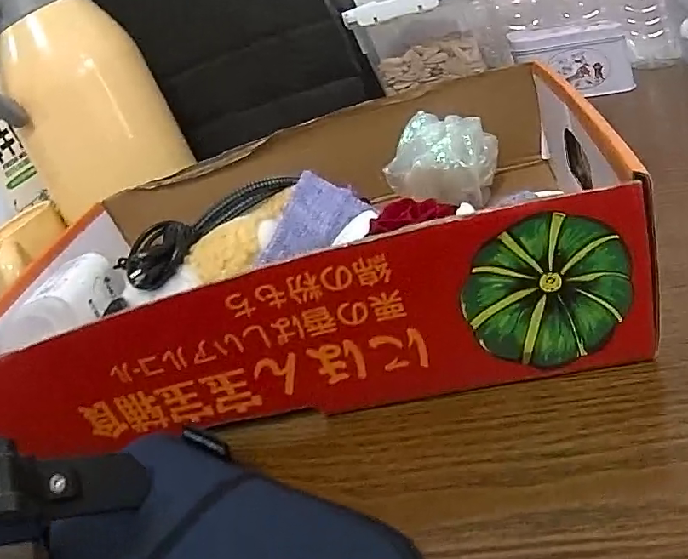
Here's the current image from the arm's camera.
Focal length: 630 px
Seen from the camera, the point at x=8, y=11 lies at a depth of 0.483 meters.
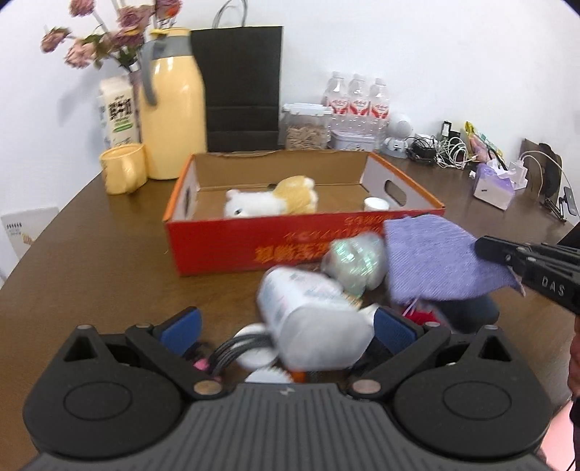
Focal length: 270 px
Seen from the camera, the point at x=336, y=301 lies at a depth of 0.195 meters.
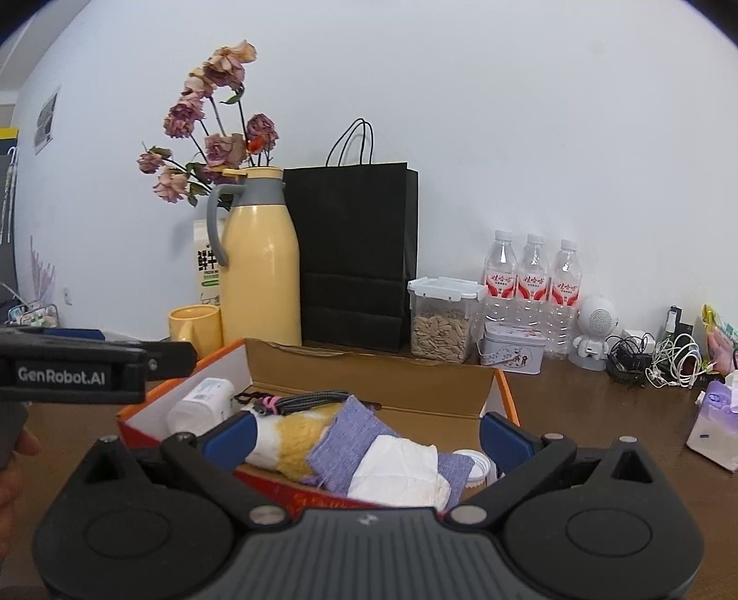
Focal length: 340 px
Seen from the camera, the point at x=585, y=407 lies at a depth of 0.415 meters.
